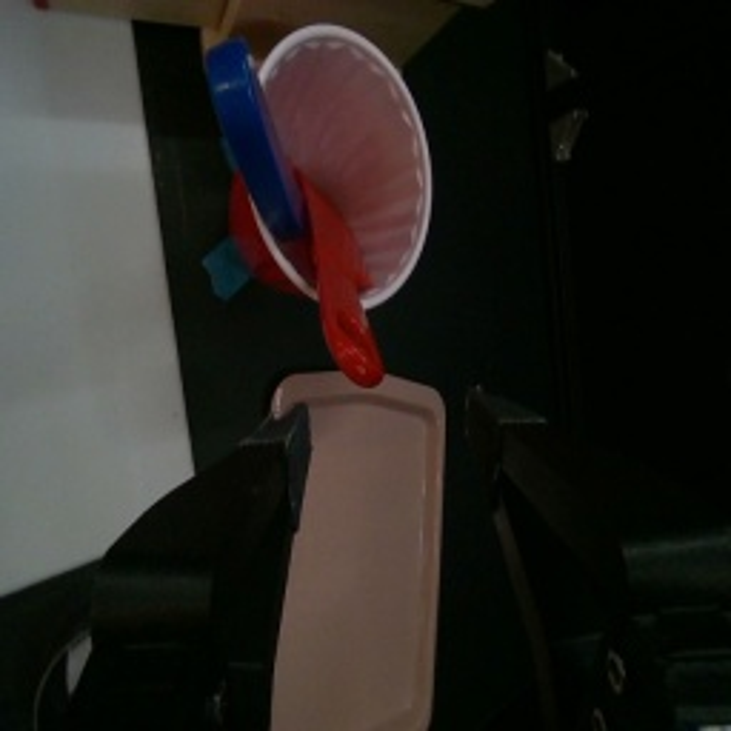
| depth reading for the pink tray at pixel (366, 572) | 34.4 cm. |
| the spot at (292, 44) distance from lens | 19.5 cm. |
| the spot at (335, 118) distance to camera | 24.5 cm. |
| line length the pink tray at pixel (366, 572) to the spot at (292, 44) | 27.2 cm. |
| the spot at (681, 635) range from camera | 6.9 cm. |
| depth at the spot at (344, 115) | 24.3 cm. |
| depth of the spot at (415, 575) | 36.8 cm. |
